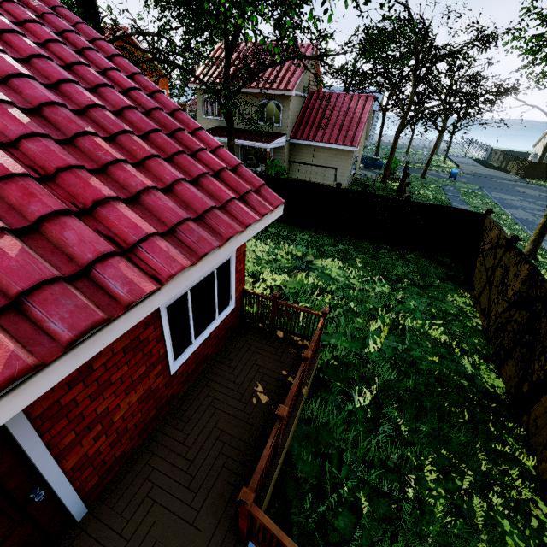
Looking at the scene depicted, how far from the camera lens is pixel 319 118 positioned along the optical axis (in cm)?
2108

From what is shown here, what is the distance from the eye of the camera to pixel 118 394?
3.41 metres

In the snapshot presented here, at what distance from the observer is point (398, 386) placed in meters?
6.30

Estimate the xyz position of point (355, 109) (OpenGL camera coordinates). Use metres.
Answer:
(6.27, 12.44, -20.78)

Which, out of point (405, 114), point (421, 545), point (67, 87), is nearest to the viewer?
point (67, 87)

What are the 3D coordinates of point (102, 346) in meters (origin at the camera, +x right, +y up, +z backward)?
(-1.37, -0.59, -2.21)

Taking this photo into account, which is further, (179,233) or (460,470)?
(460,470)

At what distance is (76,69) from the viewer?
13.1 feet

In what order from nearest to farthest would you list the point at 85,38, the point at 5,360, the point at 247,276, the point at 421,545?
1. the point at 5,360
2. the point at 421,545
3. the point at 85,38
4. the point at 247,276

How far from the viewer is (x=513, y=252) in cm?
802

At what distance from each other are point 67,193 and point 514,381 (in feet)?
29.6

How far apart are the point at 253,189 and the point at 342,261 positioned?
721 cm

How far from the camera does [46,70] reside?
3541 millimetres

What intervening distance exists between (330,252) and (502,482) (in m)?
8.49

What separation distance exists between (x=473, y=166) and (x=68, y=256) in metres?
56.9

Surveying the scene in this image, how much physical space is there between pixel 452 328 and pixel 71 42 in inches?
431

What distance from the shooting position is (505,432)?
5.61 m

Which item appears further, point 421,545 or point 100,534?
point 421,545

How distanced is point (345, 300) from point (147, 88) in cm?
752

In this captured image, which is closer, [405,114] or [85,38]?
[85,38]

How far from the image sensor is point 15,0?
4.18 metres

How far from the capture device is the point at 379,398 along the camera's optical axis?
598 centimetres

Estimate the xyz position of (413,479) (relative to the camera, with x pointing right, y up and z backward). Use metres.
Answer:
(2.40, -3.54, -4.71)
